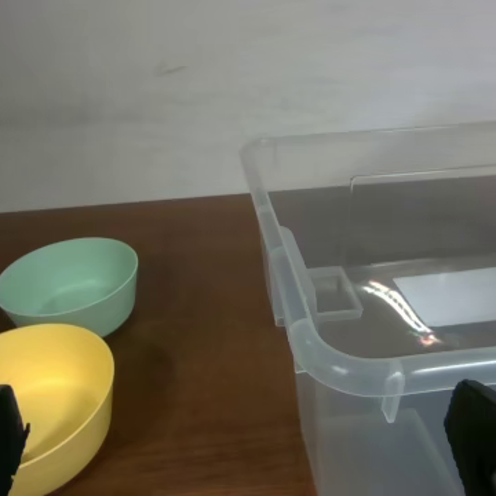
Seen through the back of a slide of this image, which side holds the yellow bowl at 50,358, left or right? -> right
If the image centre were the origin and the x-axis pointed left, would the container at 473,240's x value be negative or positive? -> negative
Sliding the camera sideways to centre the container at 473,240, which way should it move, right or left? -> right
